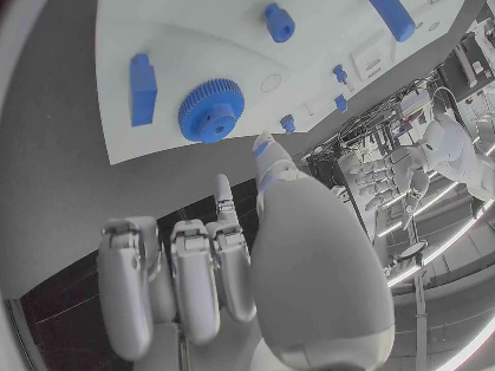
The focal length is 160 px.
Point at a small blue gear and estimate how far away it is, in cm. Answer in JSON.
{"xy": [210, 111], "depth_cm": 11.2}
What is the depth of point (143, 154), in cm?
12.4
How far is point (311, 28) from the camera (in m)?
0.09
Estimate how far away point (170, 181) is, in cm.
22.5
